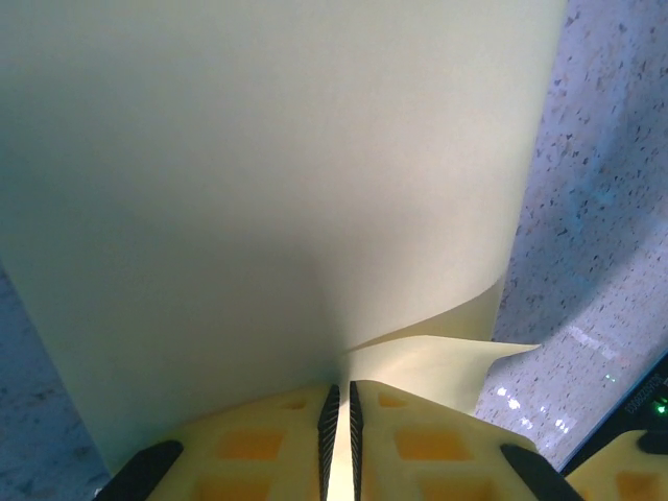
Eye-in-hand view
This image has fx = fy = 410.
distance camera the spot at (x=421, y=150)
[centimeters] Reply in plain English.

The distance between the lens and the spot at (x=421, y=150) is 7.7 cm.

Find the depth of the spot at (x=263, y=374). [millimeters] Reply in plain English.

The depth of the spot at (x=263, y=374) is 78 mm.

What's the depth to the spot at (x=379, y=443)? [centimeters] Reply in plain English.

The spot at (x=379, y=443) sits 6.2 cm from the camera.

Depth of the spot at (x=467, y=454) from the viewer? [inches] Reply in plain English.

From the viewpoint of this photo, the spot at (x=467, y=454) is 2.4 in away.

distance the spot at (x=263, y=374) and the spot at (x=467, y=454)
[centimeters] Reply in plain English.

As the crow flies, the spot at (x=263, y=374) to the spot at (x=467, y=454) is 3.8 cm.

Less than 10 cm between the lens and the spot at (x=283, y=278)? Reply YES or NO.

YES.

